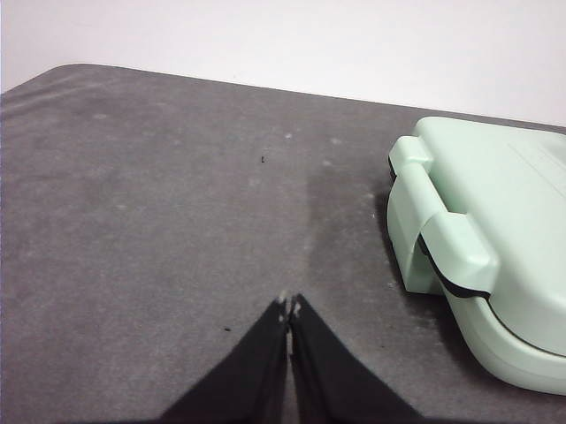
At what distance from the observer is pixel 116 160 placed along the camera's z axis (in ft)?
1.363

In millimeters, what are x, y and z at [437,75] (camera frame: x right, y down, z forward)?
(250, -233, 684)

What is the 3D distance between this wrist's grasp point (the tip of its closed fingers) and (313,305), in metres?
0.165

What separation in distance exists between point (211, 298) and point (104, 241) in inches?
3.99

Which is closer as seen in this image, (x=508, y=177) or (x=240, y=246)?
(x=508, y=177)

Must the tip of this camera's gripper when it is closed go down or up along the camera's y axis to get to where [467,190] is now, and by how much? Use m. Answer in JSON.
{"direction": "up", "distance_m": 0.045}

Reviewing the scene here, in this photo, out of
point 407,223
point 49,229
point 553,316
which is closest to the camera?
point 553,316

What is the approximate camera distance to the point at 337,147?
1.689ft

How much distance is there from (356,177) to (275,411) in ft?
1.232

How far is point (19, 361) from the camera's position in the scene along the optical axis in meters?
0.220

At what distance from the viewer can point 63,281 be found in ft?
0.892

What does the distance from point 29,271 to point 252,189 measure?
200mm

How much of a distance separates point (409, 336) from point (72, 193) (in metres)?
0.303

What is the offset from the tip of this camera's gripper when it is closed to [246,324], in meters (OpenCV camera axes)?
(-0.029, 0.043, 0.138)

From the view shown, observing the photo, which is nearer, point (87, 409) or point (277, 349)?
point (277, 349)

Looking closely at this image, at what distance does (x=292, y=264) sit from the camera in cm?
31.6

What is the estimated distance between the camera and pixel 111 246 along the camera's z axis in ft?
1.003

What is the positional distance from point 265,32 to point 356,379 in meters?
0.657

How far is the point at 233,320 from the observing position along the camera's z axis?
264 mm

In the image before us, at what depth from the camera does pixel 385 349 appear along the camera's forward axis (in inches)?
10.22

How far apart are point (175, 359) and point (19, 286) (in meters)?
0.120

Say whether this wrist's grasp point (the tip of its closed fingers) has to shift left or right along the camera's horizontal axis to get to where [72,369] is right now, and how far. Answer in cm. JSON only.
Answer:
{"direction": "left", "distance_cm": 11.9}

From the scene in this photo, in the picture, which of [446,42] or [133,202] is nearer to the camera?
[133,202]

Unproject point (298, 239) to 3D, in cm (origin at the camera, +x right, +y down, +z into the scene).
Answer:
(0.8, 2.3, 34.4)

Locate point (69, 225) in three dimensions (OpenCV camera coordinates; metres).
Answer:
(-0.175, 0.010, 0.321)

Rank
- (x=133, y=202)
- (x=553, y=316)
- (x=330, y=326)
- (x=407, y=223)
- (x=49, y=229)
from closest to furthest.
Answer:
(x=553, y=316), (x=330, y=326), (x=407, y=223), (x=49, y=229), (x=133, y=202)

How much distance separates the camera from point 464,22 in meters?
0.637
